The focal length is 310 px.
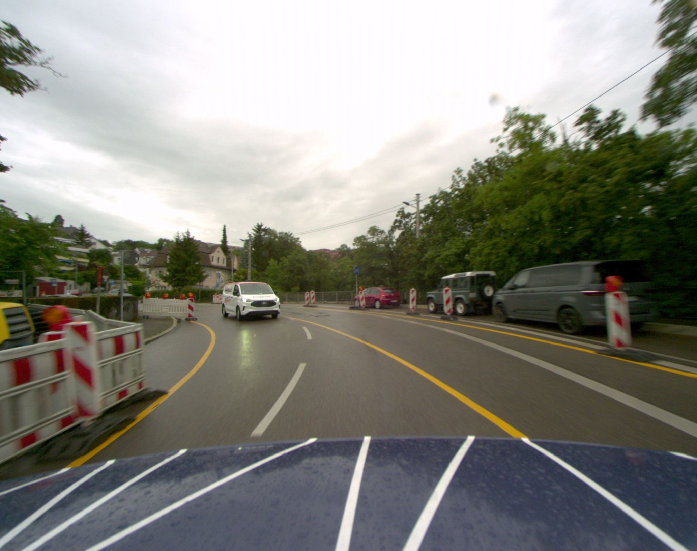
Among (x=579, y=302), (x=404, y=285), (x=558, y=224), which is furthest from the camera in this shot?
(x=404, y=285)

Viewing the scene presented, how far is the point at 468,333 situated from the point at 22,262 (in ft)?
39.1

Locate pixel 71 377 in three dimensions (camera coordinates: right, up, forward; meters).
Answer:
(-2.81, -1.05, 3.31)

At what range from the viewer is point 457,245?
1988 centimetres

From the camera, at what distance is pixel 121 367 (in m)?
4.26

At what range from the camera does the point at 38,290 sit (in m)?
48.8

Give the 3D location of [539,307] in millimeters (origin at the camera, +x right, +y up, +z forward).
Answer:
(5606, -944, 8619)

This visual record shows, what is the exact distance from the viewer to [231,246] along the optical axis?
262 feet

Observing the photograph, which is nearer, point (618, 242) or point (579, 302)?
point (579, 302)

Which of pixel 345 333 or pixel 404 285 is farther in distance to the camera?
pixel 404 285

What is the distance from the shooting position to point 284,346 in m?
8.72

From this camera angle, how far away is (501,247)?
596 inches

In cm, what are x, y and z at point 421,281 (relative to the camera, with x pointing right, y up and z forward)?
(574, -48, 2359)

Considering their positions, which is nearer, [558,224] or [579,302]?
[579,302]

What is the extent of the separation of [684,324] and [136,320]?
862 inches

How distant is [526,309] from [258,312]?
11.5 meters

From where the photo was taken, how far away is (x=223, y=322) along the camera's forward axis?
16.3 m

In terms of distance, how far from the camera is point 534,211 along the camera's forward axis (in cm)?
1238

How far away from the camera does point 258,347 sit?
8.83 m

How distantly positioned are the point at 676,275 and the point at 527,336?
17.3ft

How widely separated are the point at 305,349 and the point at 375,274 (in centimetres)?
1948

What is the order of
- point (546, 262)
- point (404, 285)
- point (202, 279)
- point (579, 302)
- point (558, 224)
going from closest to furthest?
point (579, 302)
point (558, 224)
point (546, 262)
point (404, 285)
point (202, 279)

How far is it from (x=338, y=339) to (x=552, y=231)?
9.66 meters
